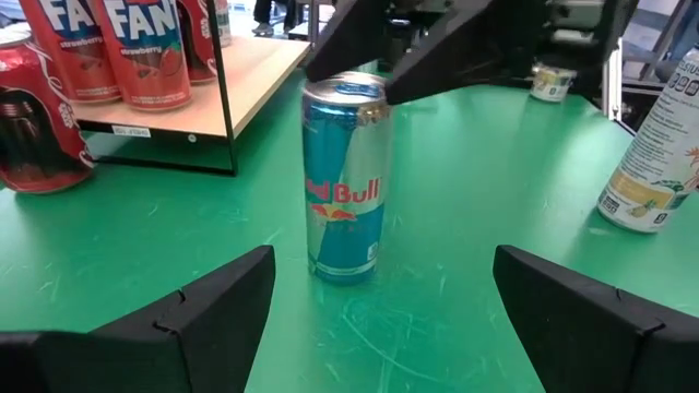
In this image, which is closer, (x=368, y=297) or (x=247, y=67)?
(x=368, y=297)

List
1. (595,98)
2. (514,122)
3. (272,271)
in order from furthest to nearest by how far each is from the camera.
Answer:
1. (595,98)
2. (514,122)
3. (272,271)

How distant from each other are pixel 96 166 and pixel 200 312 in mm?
380

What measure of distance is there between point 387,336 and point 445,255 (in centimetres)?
9.7

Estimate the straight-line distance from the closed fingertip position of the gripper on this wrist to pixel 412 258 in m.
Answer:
0.190

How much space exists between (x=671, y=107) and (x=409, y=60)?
27.3 cm

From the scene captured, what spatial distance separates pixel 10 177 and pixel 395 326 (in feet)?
1.103

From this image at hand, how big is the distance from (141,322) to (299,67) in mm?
707

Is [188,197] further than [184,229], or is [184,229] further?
[188,197]

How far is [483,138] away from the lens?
19.75 inches

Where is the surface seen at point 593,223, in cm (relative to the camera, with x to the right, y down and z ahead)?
(24.5, 2.4, 35.6)

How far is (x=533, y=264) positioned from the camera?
8.9 centimetres

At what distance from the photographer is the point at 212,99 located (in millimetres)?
394

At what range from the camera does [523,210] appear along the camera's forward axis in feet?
1.195

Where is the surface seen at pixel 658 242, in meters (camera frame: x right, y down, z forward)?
(0.295, 0.042, 0.338)

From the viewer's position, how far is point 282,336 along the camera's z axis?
22.4 centimetres

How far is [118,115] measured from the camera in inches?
13.66

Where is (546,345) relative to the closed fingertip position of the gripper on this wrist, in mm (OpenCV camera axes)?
(36, 15, -27)

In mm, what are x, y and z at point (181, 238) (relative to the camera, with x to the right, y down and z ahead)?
(-139, 32, 287)

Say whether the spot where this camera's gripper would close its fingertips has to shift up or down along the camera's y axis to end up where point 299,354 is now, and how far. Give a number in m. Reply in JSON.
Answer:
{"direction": "down", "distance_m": 0.075}

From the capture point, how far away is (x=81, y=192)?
0.322m

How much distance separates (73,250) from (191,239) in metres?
0.084

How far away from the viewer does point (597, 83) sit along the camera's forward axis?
0.689 meters

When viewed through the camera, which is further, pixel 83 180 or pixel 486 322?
pixel 83 180

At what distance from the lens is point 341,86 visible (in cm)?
18.5

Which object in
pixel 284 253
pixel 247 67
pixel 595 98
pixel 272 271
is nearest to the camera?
pixel 272 271

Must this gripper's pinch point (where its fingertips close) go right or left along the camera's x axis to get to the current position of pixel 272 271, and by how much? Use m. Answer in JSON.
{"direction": "left", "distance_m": 0.033}
